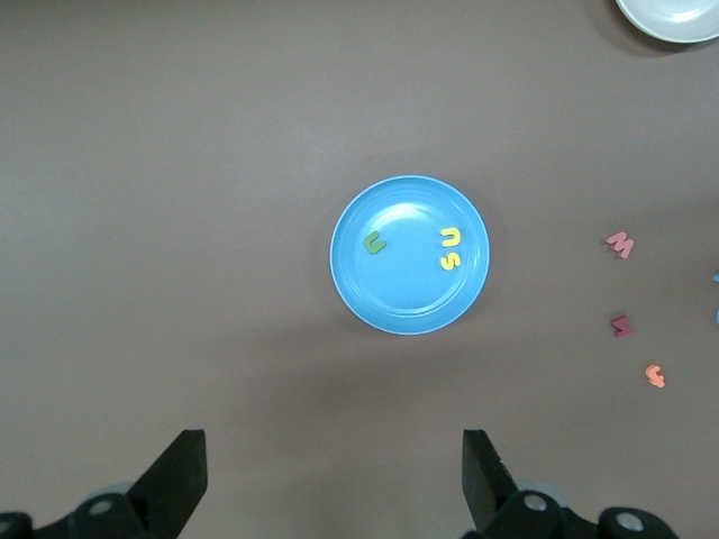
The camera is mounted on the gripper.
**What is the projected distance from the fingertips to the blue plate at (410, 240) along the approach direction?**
398 mm

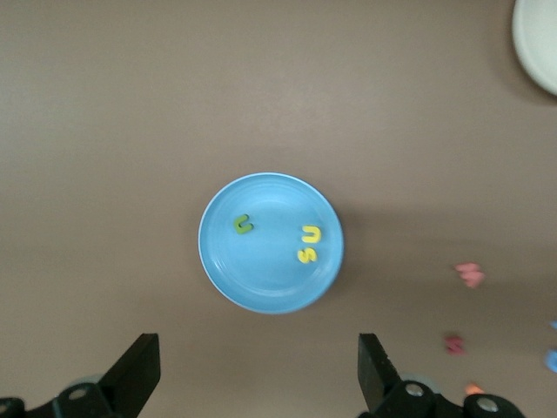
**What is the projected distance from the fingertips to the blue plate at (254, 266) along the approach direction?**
319 mm

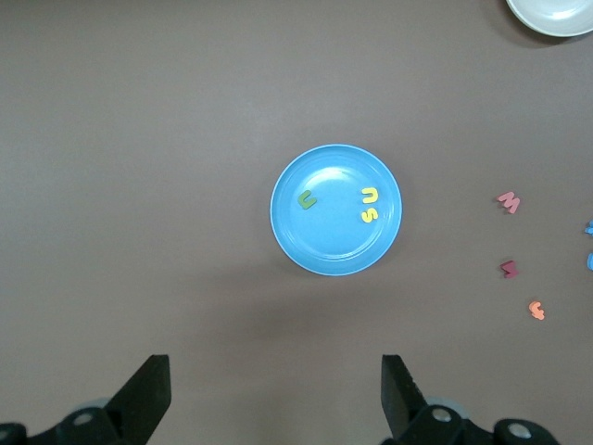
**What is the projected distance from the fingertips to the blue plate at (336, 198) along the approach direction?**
398 mm

